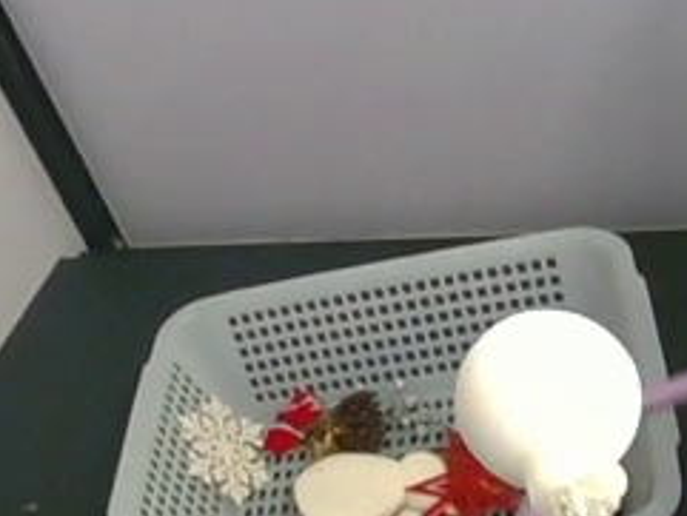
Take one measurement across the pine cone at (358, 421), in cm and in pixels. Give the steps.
Real size: about 5.1 cm
Edge pixels: (316, 425), (385, 420)
Size in the image = sqrt((385 - 316)^2 + (425 - 420)^2) = 69 px
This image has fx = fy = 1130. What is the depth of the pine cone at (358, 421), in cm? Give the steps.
Depth = focal length * real size / size in the image = 1130 * 5.1 / 69 = 83.5 cm
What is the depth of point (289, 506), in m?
0.821
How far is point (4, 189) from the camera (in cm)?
109.5
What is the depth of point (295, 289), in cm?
83.5
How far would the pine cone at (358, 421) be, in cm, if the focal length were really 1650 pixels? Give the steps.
Depth = focal length * real size / size in the image = 1650 * 5.1 / 69 = 122.0 cm
